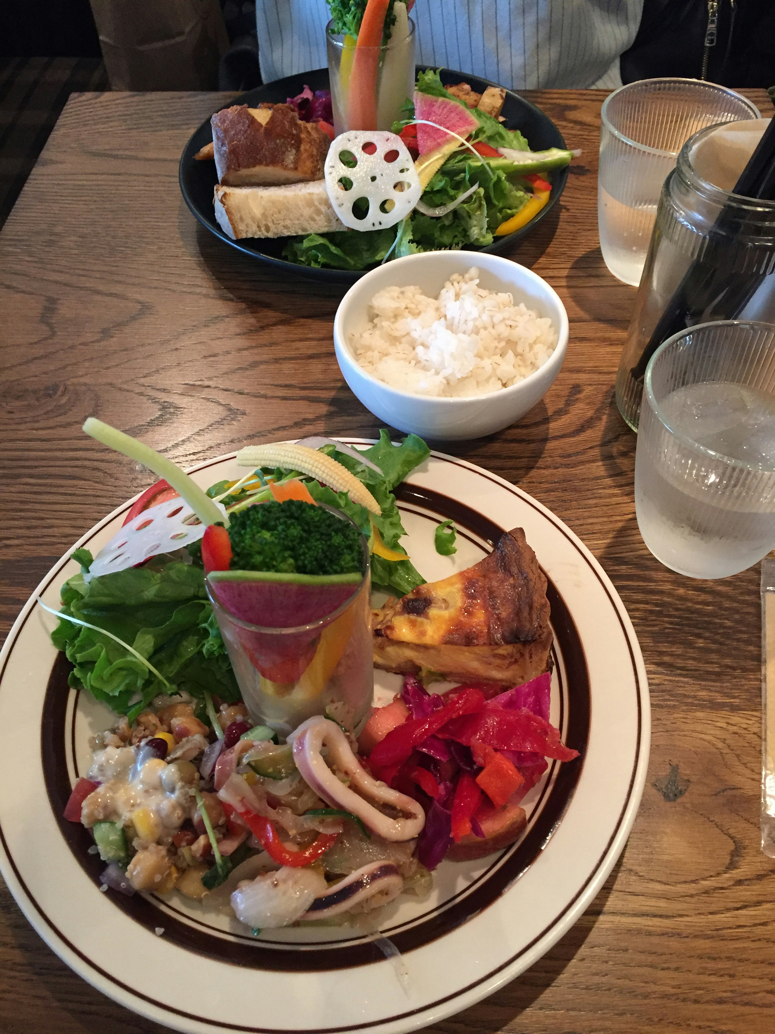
Q1. What's your best estimate of how long the glass of ice water seen at (x=649, y=157) is? Use meters.
A1. Estimated 0.102 m.

Q2. How long is the salad greens seen at (x=185, y=604) please? Use meters.
A2. Approximately 0.163 m.

Q3. Tell me the distance from the viewpoint to the glass of ice water seen at (x=649, y=157). Use meters.
A3. It's roughly 0.438 m from the lens.

Q4. closest to cam between the white rice bowl seen at (x=452, y=339) and the quiche slice seen at (x=471, y=620)?
A4. That would be the quiche slice.

